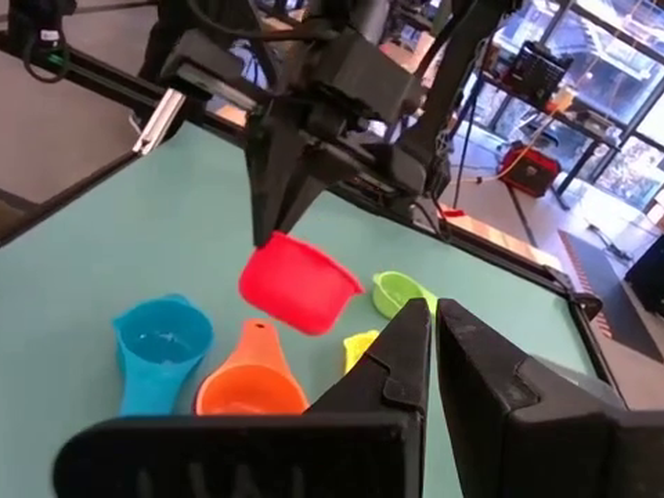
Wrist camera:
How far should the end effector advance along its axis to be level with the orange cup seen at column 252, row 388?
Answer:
198mm
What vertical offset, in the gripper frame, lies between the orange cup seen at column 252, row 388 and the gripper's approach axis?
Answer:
175mm down
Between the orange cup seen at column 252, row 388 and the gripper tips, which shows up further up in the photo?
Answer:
The gripper tips
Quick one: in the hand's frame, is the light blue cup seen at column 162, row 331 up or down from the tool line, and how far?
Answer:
151mm down
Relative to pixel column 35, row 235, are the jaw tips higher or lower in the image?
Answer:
Lower
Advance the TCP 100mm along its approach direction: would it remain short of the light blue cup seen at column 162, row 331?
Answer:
Yes
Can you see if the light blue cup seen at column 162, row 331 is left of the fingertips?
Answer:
Yes
